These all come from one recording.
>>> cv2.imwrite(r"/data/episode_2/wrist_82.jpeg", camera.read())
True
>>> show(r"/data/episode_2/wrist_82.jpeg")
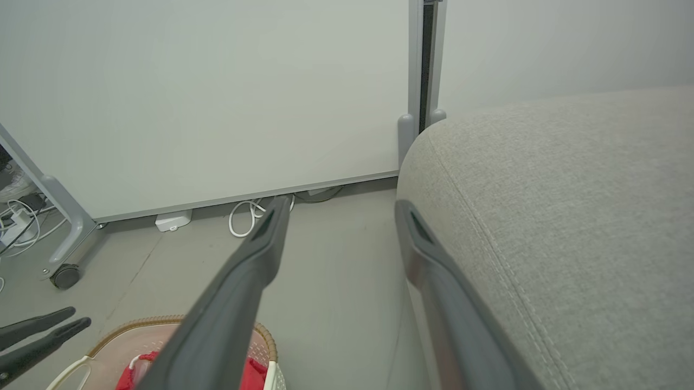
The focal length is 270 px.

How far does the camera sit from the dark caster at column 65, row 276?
65.5 centimeters
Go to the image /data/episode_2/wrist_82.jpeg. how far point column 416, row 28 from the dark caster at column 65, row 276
104.5 centimeters
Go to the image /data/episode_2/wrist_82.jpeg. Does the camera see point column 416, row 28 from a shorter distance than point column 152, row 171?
Yes
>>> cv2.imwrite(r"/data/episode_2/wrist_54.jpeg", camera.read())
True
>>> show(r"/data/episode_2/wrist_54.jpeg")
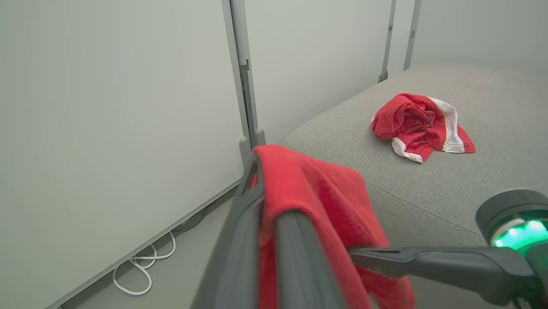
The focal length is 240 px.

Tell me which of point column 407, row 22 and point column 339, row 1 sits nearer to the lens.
Point column 339, row 1
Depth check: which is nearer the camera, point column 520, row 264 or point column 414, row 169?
Point column 520, row 264
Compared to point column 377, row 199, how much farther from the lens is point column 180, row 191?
29.7 centimeters
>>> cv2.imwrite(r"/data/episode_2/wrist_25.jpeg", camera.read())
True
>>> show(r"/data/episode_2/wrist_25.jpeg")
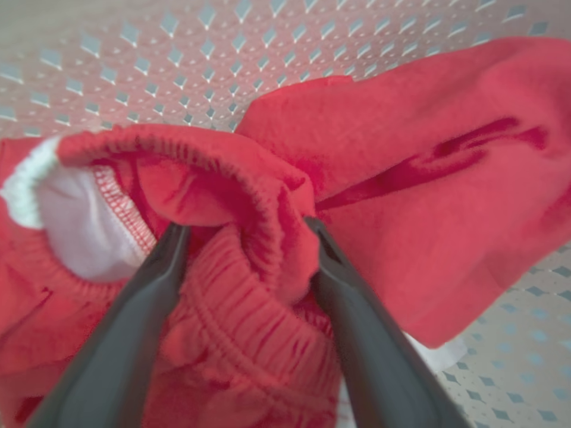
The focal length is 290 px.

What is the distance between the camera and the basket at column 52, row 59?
7.8 centimeters
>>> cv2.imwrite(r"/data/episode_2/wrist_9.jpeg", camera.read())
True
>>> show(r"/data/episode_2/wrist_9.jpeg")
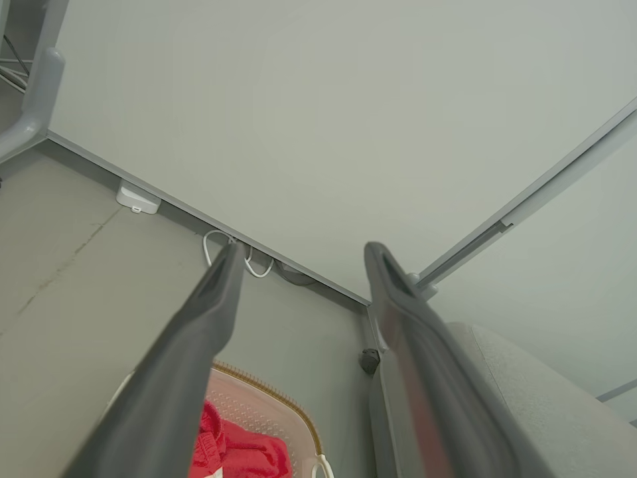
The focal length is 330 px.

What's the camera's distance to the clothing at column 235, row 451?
42.7 centimeters
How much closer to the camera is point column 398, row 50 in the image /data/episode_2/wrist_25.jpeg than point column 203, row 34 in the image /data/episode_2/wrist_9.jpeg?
41.9 centimeters
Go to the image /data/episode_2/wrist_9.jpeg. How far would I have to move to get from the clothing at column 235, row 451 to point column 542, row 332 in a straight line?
106.4 centimeters
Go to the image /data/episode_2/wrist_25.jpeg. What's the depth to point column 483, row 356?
18.5 centimeters
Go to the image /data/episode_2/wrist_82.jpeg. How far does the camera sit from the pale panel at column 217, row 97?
58.7 centimeters
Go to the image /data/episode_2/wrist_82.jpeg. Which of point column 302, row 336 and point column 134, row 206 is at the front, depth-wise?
Point column 302, row 336
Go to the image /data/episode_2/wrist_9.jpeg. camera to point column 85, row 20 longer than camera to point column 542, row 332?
No
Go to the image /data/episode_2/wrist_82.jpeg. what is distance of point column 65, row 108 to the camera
56.6 centimeters
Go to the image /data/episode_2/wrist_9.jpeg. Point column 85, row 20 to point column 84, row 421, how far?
65.3 centimeters
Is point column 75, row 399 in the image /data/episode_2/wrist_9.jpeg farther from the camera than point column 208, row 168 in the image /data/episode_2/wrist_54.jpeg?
No
